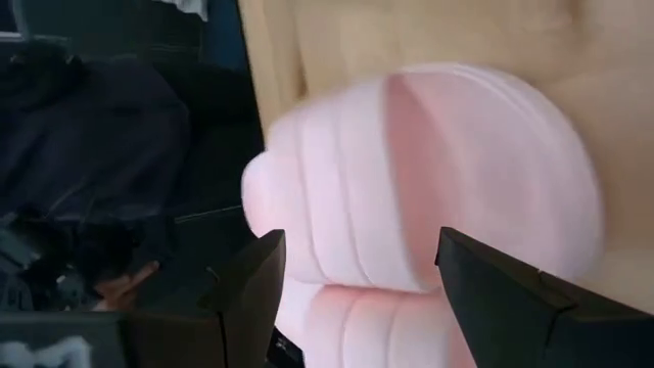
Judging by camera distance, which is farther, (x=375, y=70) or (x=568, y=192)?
(x=375, y=70)

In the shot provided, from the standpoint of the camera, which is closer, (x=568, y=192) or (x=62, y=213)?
(x=568, y=192)

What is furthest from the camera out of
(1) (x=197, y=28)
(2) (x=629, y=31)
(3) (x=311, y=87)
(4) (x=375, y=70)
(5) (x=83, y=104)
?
(1) (x=197, y=28)

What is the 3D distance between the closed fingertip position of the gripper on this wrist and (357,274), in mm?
42

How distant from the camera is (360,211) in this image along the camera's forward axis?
137 millimetres

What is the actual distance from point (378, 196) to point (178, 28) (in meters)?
1.347

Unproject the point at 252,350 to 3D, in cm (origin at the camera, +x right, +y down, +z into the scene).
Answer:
(-1.7, 3.7, 7.5)

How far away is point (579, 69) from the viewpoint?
107mm

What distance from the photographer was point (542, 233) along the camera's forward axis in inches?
4.37

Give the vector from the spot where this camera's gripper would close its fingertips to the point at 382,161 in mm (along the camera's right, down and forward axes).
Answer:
(10, -28, 17)

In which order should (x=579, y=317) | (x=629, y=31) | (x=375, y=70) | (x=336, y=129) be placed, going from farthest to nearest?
1. (x=375, y=70)
2. (x=336, y=129)
3. (x=629, y=31)
4. (x=579, y=317)

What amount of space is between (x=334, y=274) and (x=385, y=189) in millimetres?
51

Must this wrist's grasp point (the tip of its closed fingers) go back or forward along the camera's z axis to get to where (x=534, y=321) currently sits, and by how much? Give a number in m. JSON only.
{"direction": "back", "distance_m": 0.047}

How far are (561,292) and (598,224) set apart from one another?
0.059 metres

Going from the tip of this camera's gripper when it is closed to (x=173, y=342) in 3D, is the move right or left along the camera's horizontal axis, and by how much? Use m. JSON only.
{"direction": "left", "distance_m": 0.031}

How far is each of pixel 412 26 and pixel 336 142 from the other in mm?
74

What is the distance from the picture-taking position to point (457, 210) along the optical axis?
0.129 m

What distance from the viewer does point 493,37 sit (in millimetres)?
129

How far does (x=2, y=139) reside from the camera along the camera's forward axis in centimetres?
56.2

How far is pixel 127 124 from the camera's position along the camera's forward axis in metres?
0.650

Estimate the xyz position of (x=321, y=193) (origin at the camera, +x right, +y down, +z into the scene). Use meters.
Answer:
(-0.003, 0.003, 0.149)

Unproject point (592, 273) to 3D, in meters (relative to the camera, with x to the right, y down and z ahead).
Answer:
(0.091, 0.030, 0.113)

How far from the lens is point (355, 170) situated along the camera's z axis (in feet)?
0.443

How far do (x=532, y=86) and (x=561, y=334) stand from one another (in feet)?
0.314

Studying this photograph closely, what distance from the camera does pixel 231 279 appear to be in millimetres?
70

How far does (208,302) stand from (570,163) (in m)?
0.112

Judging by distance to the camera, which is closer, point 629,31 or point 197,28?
point 629,31
